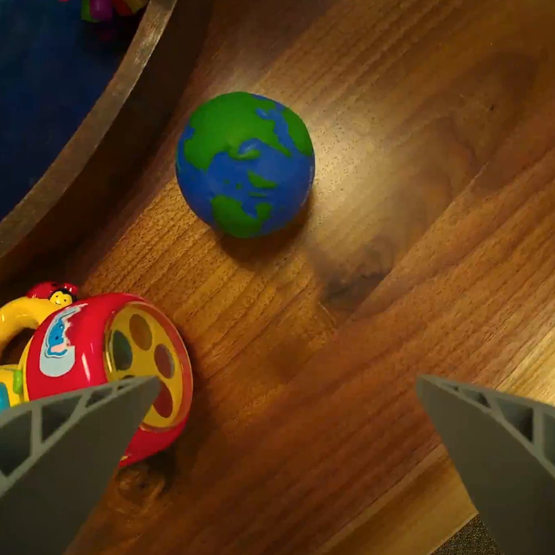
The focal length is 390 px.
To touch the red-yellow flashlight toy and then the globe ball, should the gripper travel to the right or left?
Right.
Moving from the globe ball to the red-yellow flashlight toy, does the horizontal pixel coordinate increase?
No.
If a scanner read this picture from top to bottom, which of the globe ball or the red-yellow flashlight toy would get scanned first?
The globe ball.
